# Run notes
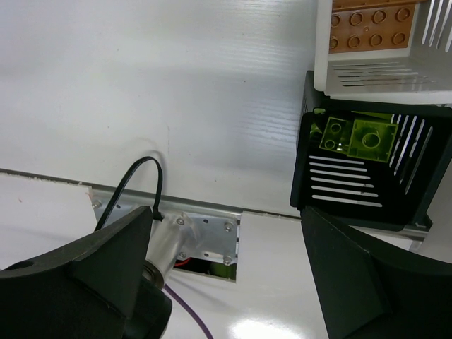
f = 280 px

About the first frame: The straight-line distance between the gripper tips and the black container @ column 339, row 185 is 12 centimeters.
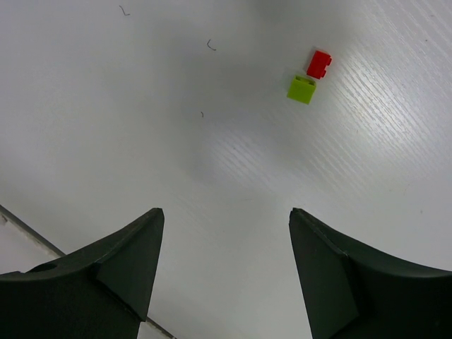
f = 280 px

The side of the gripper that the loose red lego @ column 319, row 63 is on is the right.
